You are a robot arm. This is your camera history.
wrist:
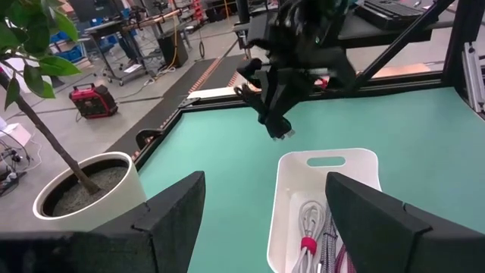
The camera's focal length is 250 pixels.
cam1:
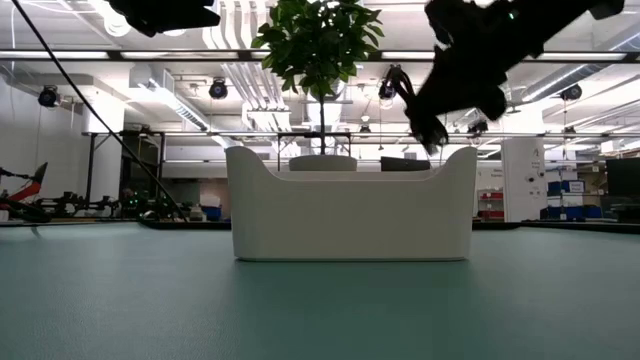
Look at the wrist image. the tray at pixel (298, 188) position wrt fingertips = right: 7.9cm / down: 16.1cm / forward: 26.0cm
